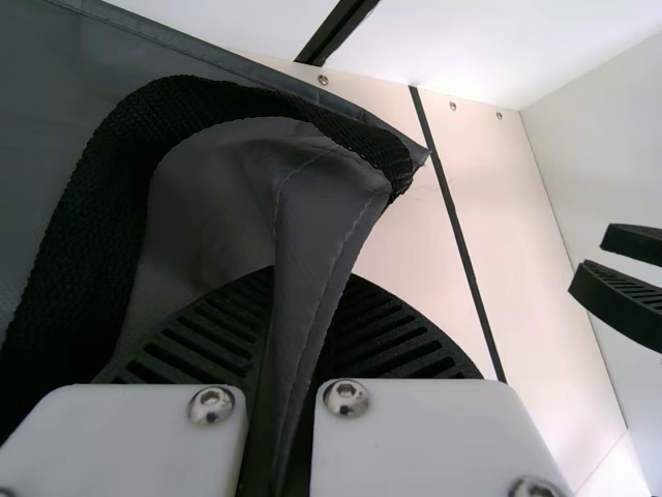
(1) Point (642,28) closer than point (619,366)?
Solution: Yes
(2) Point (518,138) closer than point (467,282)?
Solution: No
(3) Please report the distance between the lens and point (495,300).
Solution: About 0.550 m
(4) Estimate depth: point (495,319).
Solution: About 0.539 m
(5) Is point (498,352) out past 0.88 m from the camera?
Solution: No
